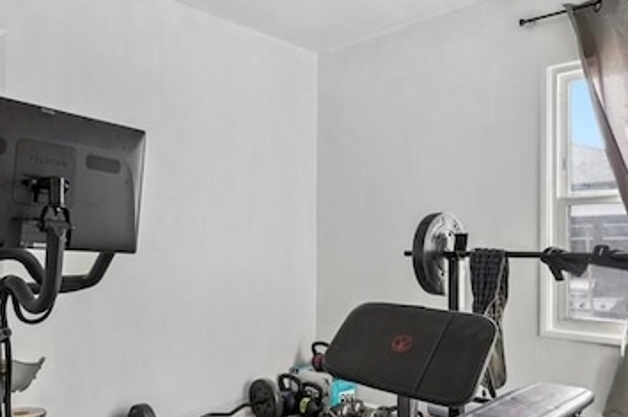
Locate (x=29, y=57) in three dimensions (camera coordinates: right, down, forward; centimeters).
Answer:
(-146, -76, 300)

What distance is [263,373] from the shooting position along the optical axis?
4.06 meters

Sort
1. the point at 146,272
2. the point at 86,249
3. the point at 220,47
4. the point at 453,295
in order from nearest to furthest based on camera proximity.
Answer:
the point at 86,249
the point at 453,295
the point at 146,272
the point at 220,47

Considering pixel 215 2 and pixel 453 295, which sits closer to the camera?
pixel 453 295

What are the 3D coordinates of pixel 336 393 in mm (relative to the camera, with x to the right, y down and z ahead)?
(152, 1285, 3943)

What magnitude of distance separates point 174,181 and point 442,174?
1711 mm

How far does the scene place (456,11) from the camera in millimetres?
3909

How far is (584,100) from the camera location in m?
3.41

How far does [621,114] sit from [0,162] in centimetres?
289

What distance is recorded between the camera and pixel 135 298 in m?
3.32

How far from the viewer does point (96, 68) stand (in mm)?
3278

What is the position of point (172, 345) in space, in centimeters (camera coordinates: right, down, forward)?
(-87, 85, 349)

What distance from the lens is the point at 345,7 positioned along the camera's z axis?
3.89 meters

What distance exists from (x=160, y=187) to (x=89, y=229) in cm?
216

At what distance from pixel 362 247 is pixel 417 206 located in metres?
0.54

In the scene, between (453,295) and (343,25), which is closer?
(453,295)

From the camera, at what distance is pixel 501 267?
2.71m

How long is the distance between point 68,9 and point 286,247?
6.86ft

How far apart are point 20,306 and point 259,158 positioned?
2.94 meters

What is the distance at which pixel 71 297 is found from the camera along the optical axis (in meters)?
3.02

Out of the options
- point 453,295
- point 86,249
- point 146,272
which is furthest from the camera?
point 146,272

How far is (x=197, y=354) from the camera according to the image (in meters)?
3.63

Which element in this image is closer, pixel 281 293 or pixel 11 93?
pixel 11 93
